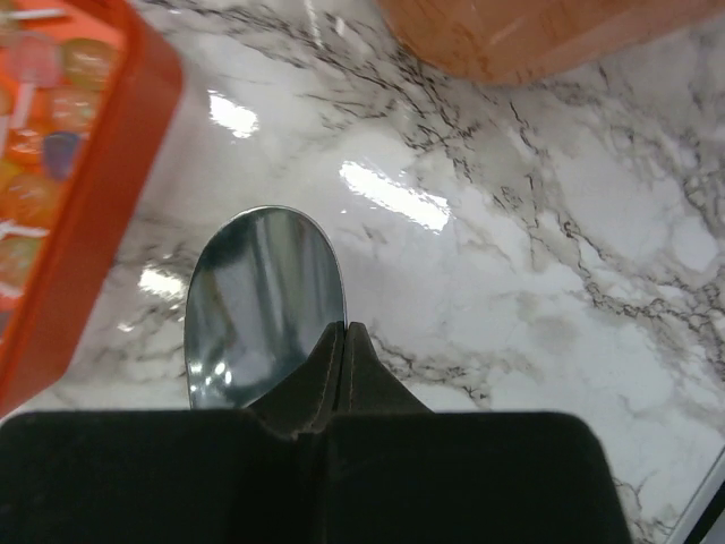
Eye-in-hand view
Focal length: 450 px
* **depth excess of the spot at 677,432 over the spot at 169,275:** 4.4 centimeters
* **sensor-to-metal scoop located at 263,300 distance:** 15.8 centimeters
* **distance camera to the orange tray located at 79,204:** 15.9 centimeters
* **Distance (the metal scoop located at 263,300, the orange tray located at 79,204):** 7.6 centimeters
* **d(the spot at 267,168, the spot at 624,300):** 20.3 centimeters
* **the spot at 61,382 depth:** 22.0 centimeters
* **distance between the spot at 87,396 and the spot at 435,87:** 23.1 centimeters
